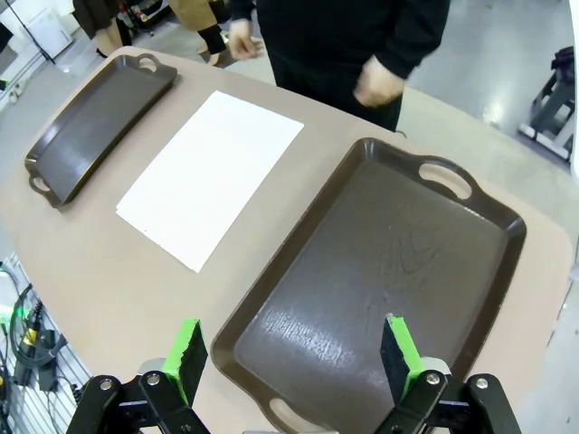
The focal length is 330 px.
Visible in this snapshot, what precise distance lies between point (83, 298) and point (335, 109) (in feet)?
1.78

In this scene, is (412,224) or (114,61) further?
(114,61)

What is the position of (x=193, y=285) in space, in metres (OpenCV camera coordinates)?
(-0.140, 0.084, 0.448)

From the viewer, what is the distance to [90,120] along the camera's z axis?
64.4 cm

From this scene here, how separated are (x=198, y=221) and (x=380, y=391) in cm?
35.2

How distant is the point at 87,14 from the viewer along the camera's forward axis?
137.3cm

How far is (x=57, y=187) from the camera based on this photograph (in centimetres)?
57.6

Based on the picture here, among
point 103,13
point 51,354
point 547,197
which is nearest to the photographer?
point 51,354

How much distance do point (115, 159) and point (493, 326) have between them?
0.71 m

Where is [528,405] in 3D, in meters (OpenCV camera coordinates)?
(1.015, 0.763, 0.967)

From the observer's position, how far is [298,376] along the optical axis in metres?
0.37

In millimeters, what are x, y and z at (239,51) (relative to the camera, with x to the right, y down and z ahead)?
(-119, -405, 670)

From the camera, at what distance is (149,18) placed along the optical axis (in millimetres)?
2250

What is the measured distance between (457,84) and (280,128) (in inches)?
66.47

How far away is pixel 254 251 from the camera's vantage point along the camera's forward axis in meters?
0.45

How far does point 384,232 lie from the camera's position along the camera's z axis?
43.0 centimetres

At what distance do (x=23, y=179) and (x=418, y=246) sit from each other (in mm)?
893

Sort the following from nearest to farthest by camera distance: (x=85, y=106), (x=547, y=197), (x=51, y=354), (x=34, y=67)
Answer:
(x=51, y=354)
(x=85, y=106)
(x=547, y=197)
(x=34, y=67)

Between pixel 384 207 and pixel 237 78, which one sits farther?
pixel 237 78

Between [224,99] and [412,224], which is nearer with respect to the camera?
[412,224]

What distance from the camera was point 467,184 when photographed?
1.420 feet

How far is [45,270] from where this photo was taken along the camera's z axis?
0.50 meters

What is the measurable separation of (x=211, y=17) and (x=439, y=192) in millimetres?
1899
